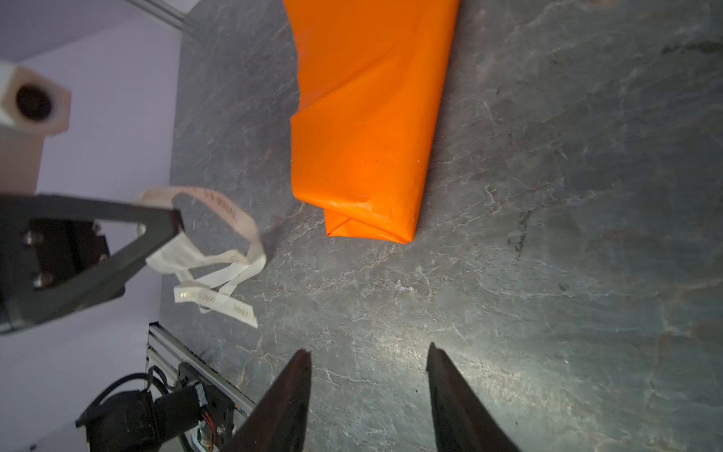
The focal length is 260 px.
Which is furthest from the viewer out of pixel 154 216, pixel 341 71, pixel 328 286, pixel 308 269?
pixel 308 269

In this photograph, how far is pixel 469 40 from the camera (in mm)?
215

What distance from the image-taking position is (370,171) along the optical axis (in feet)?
0.73

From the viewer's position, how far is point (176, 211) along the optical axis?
0.537 ft

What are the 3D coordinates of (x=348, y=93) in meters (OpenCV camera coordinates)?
(-0.011, -0.118, 0.243)

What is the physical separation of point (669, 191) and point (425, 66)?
170 millimetres

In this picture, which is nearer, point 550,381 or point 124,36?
point 550,381

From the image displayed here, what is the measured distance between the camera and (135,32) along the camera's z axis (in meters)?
0.62

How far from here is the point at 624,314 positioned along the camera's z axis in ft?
0.51

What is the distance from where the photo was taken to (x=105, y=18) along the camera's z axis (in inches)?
22.76

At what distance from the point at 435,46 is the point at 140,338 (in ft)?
2.82

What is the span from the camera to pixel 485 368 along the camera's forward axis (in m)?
0.20

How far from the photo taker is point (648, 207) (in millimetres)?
149

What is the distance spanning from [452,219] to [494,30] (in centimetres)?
14.8

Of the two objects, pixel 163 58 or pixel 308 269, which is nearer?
pixel 308 269

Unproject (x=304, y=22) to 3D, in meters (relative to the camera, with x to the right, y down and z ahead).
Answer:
(-0.070, -0.235, 0.313)

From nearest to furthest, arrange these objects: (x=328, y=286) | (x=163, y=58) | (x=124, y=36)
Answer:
1. (x=328, y=286)
2. (x=124, y=36)
3. (x=163, y=58)

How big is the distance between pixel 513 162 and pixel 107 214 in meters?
0.27

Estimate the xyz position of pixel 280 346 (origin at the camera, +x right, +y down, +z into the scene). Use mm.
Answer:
(-108, 150, 357)

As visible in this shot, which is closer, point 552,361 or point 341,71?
point 552,361

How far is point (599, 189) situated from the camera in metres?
0.16

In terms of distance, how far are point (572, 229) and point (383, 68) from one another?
0.19 metres

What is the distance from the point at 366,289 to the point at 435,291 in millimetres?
75
